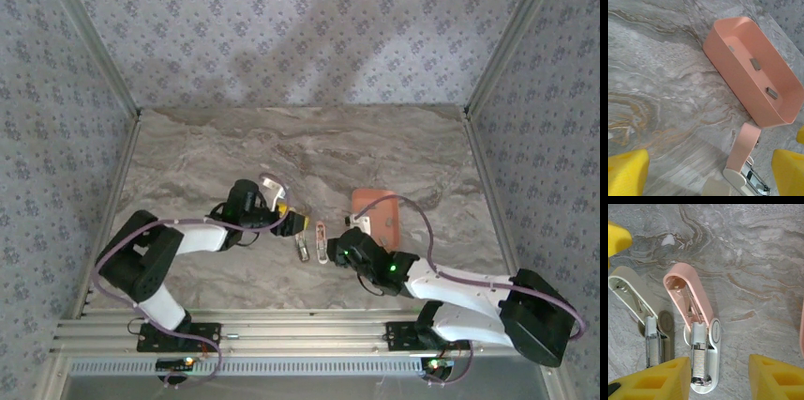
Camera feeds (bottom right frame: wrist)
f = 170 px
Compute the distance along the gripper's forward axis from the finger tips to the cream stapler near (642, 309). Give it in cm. 8.4 cm
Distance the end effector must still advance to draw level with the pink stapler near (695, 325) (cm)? 6.2 cm
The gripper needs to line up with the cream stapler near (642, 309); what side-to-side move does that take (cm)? 7.7 cm to the left
